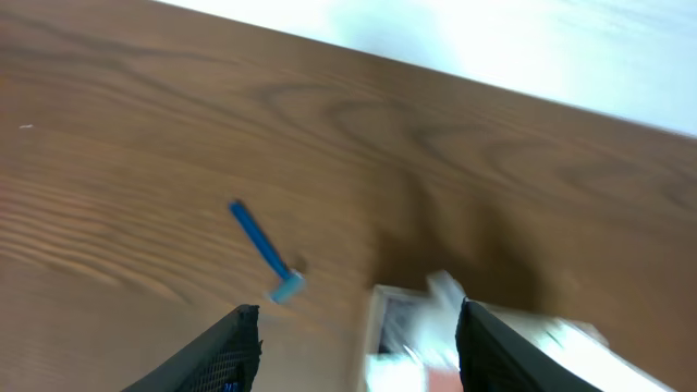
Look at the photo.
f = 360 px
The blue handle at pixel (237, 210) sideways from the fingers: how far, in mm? Left 124 mm.
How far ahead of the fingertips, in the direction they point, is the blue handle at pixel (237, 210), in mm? 270 mm.
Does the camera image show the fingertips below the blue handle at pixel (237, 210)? Yes.
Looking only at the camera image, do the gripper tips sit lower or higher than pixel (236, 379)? Higher.
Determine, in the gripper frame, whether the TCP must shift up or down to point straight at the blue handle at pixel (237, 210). Down.
